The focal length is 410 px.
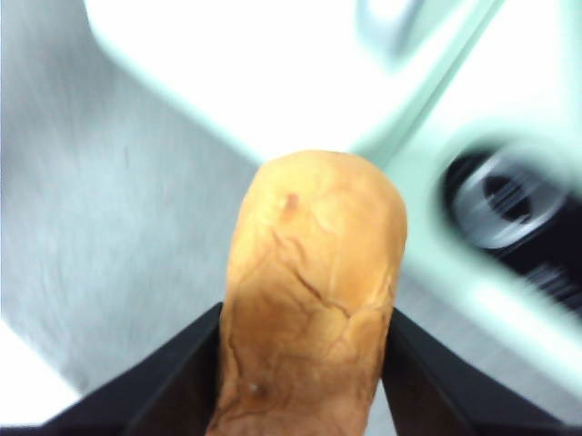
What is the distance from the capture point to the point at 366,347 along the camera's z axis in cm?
9.5

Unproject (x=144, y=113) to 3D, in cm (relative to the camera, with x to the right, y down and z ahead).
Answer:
(-10.7, -7.2, 28.7)

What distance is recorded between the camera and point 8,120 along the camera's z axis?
12.34 inches

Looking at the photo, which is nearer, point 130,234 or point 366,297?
point 366,297

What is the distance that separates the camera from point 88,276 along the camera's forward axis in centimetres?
29.3

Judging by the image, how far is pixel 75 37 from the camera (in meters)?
0.301

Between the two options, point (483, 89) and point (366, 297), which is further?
point (483, 89)

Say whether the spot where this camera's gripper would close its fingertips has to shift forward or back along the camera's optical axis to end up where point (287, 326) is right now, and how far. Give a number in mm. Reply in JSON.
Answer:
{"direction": "back", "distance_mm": 28}

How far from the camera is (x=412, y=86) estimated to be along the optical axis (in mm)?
179

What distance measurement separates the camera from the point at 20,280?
306mm

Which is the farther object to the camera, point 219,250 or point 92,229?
point 92,229

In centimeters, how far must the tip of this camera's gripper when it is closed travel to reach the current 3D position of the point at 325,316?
2.9

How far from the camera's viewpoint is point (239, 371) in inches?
3.71

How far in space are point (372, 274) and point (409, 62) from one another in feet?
0.383

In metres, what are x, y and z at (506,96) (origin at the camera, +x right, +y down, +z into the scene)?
(0.092, -0.053, 0.182)

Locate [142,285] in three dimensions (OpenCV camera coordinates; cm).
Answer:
(-10.7, 4.8, 28.3)

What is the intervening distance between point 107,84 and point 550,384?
1.116ft

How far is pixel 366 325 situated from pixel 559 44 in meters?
0.160

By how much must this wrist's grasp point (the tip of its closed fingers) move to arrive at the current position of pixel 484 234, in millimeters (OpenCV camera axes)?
(80, -22, 55)

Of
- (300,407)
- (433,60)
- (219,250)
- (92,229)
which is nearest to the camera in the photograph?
(300,407)

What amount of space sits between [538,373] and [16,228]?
36.2 cm

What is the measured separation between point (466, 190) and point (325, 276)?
0.362 feet

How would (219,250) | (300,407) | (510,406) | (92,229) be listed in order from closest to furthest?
1. (510,406)
2. (300,407)
3. (219,250)
4. (92,229)

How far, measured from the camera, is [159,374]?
0.268ft

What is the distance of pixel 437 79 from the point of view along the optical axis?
0.179 m

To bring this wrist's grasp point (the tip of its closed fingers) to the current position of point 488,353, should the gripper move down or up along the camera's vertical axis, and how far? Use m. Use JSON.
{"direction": "down", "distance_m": 0.048}

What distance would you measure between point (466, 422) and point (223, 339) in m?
0.056
